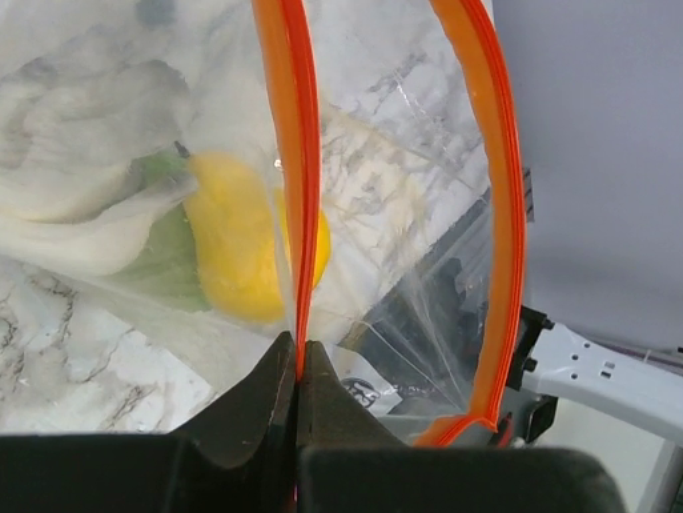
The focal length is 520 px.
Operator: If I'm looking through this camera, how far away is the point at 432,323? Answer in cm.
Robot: About 61.2 centimeters.
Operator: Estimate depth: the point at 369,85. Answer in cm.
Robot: Looks like 49.3 centimeters.
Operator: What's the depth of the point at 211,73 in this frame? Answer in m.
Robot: Somewhere near 0.370 meters.
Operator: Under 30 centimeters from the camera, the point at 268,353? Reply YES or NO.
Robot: YES
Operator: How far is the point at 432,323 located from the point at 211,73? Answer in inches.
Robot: Looks like 14.8 inches.
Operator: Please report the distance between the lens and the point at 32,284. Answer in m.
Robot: About 0.297 meters from the camera.
